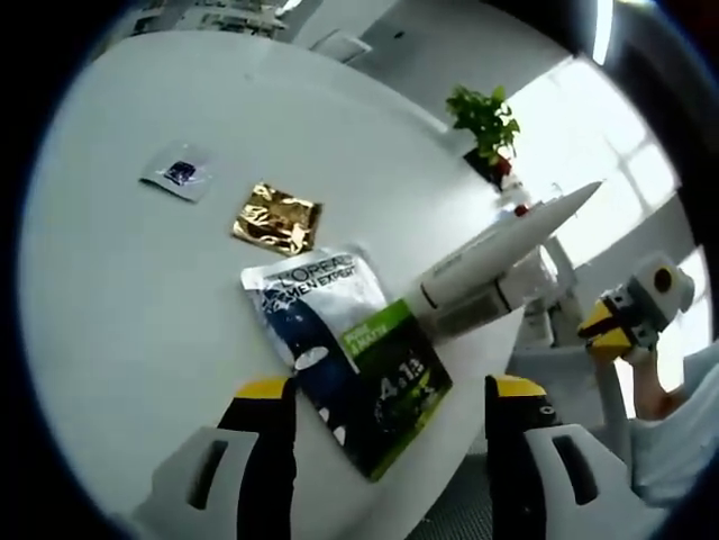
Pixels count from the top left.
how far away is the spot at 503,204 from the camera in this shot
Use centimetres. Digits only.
100.5
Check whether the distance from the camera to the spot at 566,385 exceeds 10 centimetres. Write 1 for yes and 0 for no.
1
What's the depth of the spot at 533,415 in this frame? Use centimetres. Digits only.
6.3
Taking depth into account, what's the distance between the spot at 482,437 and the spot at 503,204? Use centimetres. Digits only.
108.2
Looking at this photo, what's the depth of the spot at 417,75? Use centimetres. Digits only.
183.2
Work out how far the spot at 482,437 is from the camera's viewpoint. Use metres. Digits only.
0.186
